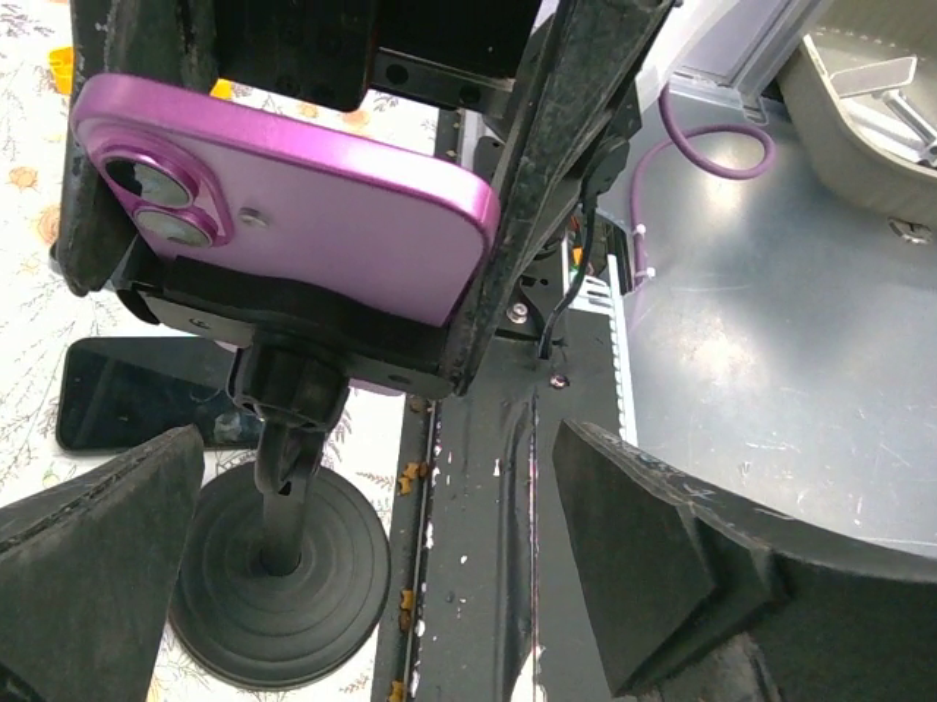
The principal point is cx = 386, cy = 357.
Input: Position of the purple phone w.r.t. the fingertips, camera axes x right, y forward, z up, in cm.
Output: (-1.8, -4.6, 4.6)
